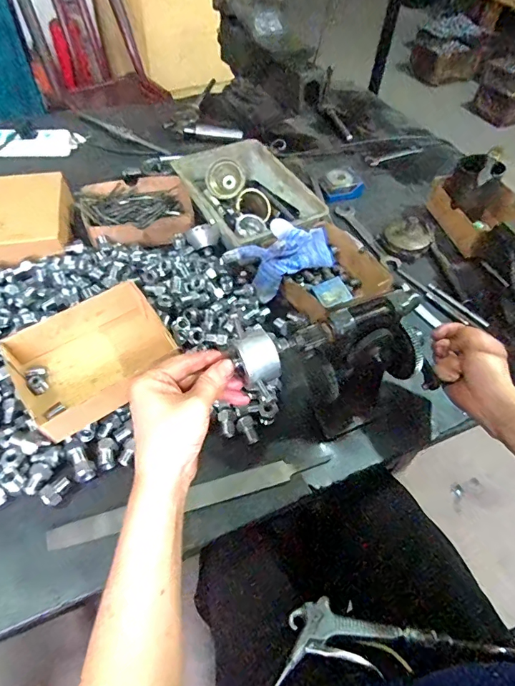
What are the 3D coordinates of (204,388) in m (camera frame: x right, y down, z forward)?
(-0.042, 0.036, 0.337)

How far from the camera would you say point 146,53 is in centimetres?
179.4

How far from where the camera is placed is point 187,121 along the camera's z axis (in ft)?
3.079

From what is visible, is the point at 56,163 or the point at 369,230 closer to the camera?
the point at 369,230

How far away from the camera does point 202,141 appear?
89.4cm

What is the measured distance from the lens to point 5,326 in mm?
564

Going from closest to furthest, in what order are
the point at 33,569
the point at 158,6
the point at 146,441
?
1. the point at 146,441
2. the point at 33,569
3. the point at 158,6

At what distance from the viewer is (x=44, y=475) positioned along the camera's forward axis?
1.444 ft

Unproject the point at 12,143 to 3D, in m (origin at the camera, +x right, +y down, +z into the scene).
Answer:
(-0.471, -0.384, 0.816)

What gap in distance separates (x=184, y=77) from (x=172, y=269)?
5.581ft

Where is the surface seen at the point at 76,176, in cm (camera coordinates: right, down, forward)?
(-37.3, -34.5, 87.6)

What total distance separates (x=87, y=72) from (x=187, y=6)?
51.3 centimetres

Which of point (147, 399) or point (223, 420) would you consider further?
point (223, 420)

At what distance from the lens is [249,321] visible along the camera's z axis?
57.5cm

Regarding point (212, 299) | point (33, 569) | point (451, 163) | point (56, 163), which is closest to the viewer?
point (33, 569)

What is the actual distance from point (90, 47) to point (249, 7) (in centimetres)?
106.4

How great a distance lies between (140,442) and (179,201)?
55.3 cm

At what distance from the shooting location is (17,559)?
1.377 ft

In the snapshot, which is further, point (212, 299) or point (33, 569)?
point (212, 299)

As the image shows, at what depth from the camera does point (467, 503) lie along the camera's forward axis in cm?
107.5

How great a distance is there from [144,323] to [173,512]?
0.265m

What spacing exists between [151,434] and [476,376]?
1.137ft

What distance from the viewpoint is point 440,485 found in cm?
109.8
